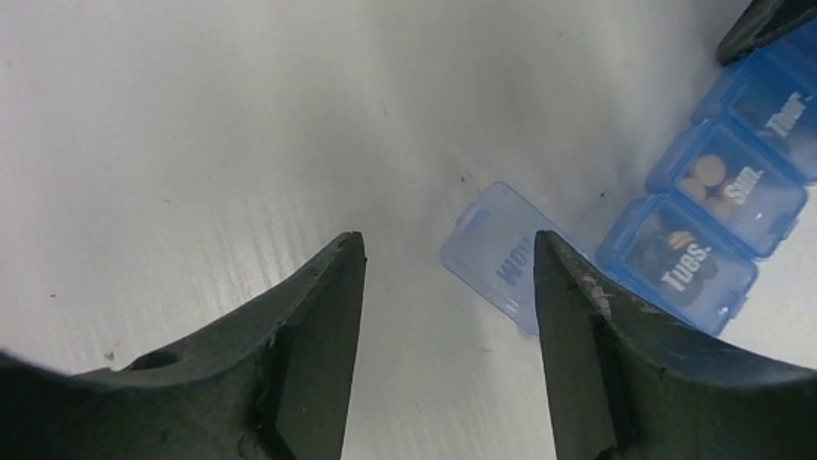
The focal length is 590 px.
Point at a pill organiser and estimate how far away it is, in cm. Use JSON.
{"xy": [663, 253], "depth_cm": 17.1}
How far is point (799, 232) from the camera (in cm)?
19.6
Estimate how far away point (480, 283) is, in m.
0.183
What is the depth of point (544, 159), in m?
0.189
